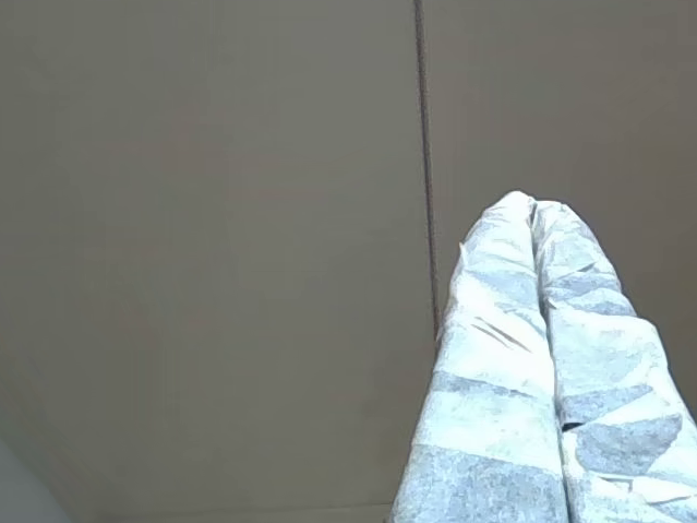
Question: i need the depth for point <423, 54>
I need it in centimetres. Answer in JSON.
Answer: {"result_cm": 62}

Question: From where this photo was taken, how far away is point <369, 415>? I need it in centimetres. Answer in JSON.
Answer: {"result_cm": 97}

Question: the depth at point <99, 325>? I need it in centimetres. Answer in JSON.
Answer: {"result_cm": 88}

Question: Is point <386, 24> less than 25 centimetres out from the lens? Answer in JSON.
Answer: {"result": false}

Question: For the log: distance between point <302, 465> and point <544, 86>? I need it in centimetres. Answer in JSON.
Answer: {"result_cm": 68}

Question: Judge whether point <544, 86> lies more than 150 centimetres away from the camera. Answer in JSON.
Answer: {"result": false}

